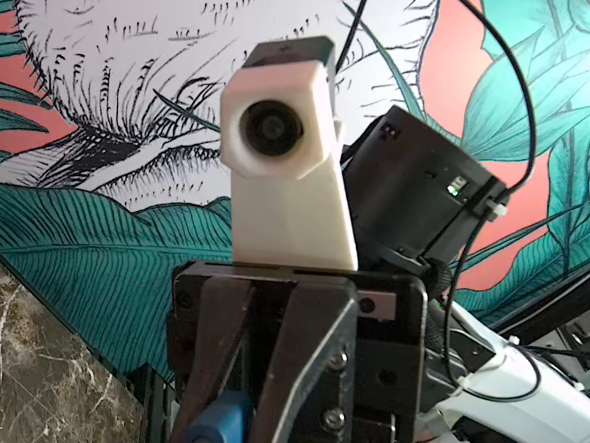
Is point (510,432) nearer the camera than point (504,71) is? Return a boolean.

True

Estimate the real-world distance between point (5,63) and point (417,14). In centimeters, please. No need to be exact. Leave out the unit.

49

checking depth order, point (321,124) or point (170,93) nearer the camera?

point (321,124)

